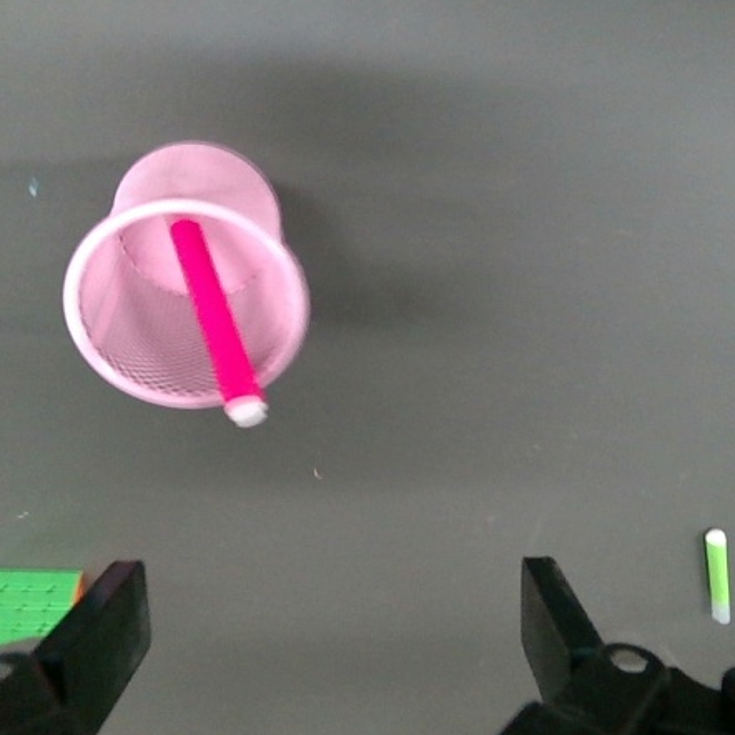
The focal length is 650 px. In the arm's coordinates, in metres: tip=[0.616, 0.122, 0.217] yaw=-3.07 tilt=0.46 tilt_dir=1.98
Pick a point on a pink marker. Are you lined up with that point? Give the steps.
Pink marker: pixel (241, 393)
Where the gripper would land: (289, 272)
Gap right in the image ≈ -0.025 m
Gap up in the image ≈ -0.004 m
Image right, in the arm's axes = (cos(yaw), sin(yaw)) = (cos(-3.07), sin(-3.07)) = (-0.997, -0.072)
Image up, in the arm's axes = (-sin(yaw), cos(yaw)) = (0.072, -0.997)
Move = gap right × image right + gap up × image up = -0.025 × (-0.997, -0.072) + (-0.004) × (0.072, -0.997) = (0.025, 0.006) m
Target = tip + move = (0.616, 0.122) + (0.025, 0.006) = (0.641, 0.128) m
Distance to move = √(0.025² + 0.006²) = 0.026 m
Lined up (within 0.02 m)? 0.026 ≥ 0.02, so no
